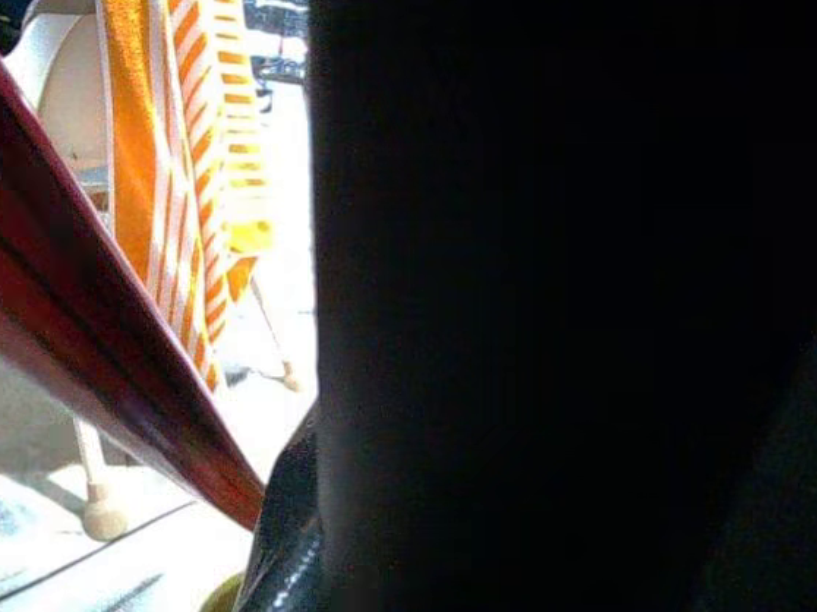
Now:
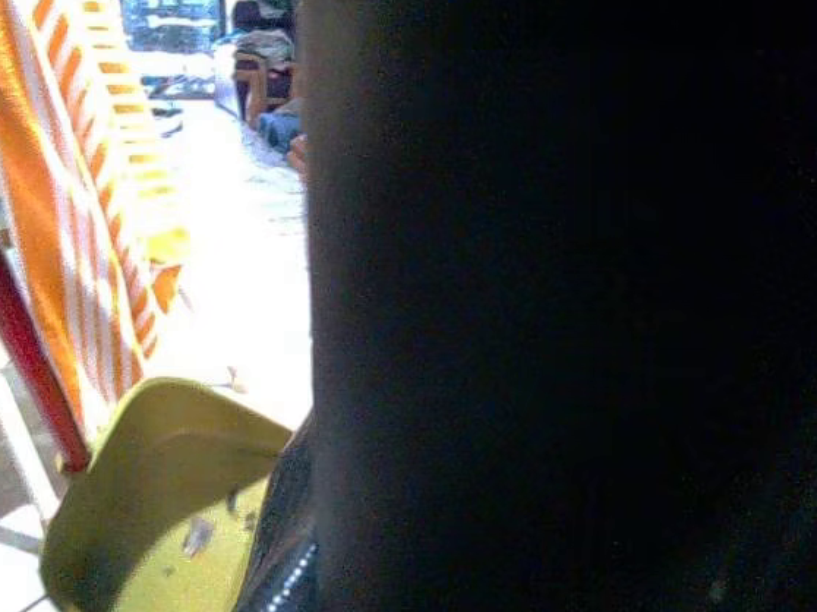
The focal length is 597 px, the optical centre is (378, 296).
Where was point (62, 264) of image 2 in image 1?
[150, 242]
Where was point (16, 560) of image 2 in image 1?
[61, 517]
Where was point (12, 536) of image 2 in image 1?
[60, 493]
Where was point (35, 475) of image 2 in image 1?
[89, 437]
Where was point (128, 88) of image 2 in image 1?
[240, 79]
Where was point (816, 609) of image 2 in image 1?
on the gripper
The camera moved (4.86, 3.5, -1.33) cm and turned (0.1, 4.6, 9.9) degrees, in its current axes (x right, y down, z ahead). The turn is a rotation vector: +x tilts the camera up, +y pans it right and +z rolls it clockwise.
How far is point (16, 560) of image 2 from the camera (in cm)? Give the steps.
Match in image 1: (61, 517)
Lens distortion: small
Without the rotation = (61, 517) rotated by (-0.1, -4.6, -9.9) degrees = (42, 586)
Disparity in x = 42 - 16 = 26 px
Pixels from centre = 42 - 378 = -336 px
Depth = (focal length × move right - pixels from centre × move ahead) / disparity = (597 × 4.86 - (-336) × (-1.33)) / 26 = (2901.42 - 446.88) / 26 = 2454.54 / 26 = 94.4 cm
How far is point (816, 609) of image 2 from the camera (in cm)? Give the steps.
Match in image 1: it moves with the camera, so can't triangulate
Depth ≈ 6.3 cm
